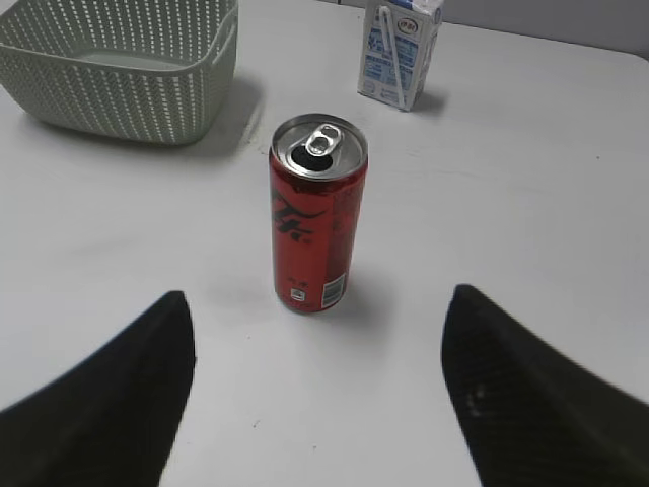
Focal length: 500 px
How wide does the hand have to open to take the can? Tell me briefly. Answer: Around 4.9cm across.
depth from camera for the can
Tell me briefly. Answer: 26.2cm.
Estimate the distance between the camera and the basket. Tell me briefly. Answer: Its depth is about 37.5cm.
